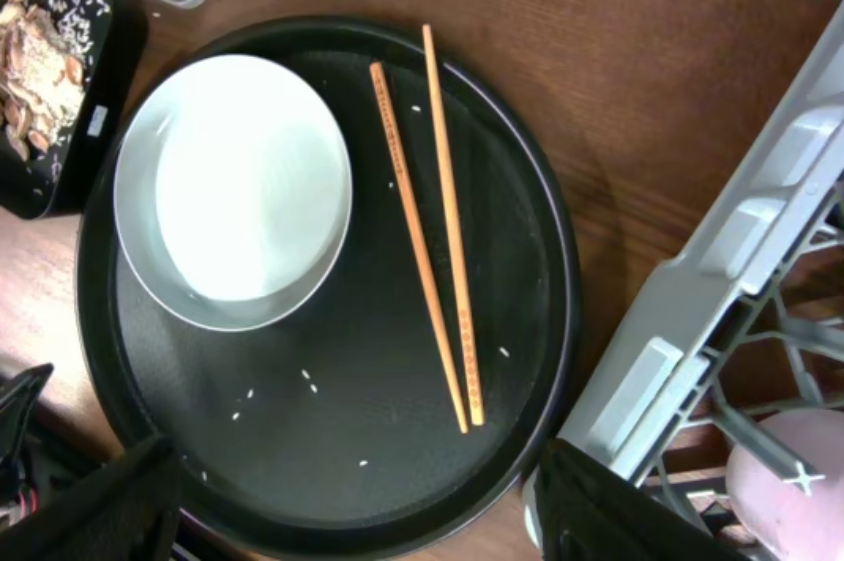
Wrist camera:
Relative to my fingers, the pink cup @ (x=821, y=506) is on my right.
To be level with the pink cup @ (x=821, y=506), the gripper must still advance 0.071 meters.
For the arm to point straight at the pink cup @ (x=821, y=506), its up/down shift in the gripper's own frame is 0.092 meters down.
